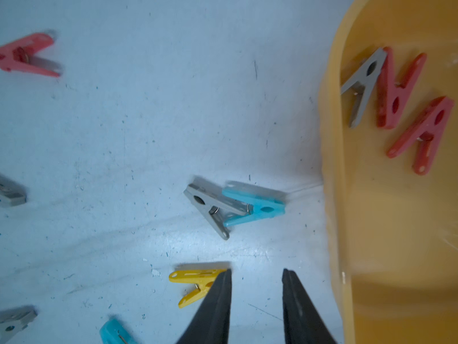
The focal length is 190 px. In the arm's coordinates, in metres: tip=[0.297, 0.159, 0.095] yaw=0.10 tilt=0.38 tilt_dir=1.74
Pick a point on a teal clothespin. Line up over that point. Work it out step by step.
Teal clothespin: pixel (268, 208)
Where the gripper would land: (261, 222)
Error right in the picture ≈ 0.006 m
Error up in the picture ≈ 0.013 m
Picture right, in the arm's axes = (cos(yaw), sin(yaw)) = (cos(0.10), sin(0.10)) = (0.995, 0.100)
Picture up, in the arm's axes = (-sin(yaw), cos(yaw)) = (-0.100, 0.995)
Move = error right · picture right + error up · picture up = 0.006 · (0.995, 0.100) + 0.013 · (-0.100, 0.995) = (0.005, 0.014) m
New position = tip + move = (0.297, 0.159) + (0.005, 0.014) = (0.302, 0.173) m
Length of the move = √(0.005² + 0.014²) = 0.015 m
Lined up already (within 0.02 m)? 0.015 < 0.02, so yes
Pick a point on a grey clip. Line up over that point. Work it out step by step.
Grey clip: pixel (362, 81)
Where the gripper would land: (261, 222)
Error right in the picture ≈ 0.078 m
Error up in the picture ≈ 0.112 m
Picture right, in the arm's axes = (cos(yaw), sin(yaw)) = (cos(0.10), sin(0.10)) = (0.995, 0.100)
Picture up, in the arm's axes = (-sin(yaw), cos(yaw)) = (-0.100, 0.995)
Move = error right · picture right + error up · picture up = 0.078 · (0.995, 0.100) + 0.112 · (-0.100, 0.995) = (0.066, 0.119) m
New position = tip + move = (0.297, 0.159) + (0.066, 0.119) = (0.363, 0.278) m
Length of the move = √(0.066² + 0.119²) = 0.136 m
Lined up already (within 0.02 m)? 0.136 ≥ 0.02, so no
